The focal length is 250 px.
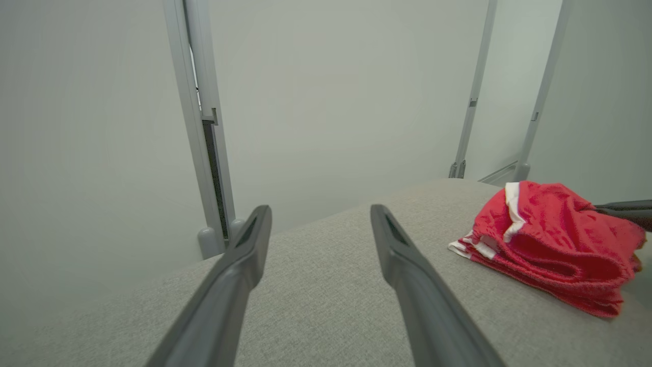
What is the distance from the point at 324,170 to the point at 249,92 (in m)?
0.30

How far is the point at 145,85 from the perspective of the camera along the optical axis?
17.10 inches

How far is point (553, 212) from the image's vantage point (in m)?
0.26

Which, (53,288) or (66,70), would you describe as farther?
(53,288)

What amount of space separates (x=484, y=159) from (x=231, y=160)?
1.24 meters

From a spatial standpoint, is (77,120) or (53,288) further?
(53,288)

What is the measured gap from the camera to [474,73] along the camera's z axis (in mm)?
991

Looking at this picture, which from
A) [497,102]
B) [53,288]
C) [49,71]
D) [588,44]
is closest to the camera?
[49,71]

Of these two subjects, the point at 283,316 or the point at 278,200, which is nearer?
the point at 283,316

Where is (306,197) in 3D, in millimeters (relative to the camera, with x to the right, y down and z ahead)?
(-57, 6, 736)

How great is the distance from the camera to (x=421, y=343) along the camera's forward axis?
0.06 metres

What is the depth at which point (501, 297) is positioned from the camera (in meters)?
0.23

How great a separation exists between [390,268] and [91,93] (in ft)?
1.80

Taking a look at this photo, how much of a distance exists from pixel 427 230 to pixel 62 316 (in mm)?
413

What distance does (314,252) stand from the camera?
1.000ft

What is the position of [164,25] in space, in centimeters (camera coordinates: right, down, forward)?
(-28.0, -29.5, 41.9)

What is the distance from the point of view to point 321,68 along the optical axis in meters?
0.61

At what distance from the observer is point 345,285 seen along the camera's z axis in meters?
0.25

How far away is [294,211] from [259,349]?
552 mm

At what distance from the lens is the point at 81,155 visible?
41.4cm

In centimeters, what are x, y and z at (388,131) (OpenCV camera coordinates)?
(20.9, -21.3, 83.5)

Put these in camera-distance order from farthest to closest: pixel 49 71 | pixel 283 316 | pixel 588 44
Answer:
pixel 588 44, pixel 49 71, pixel 283 316

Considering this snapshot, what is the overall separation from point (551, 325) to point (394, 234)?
0.718 feet
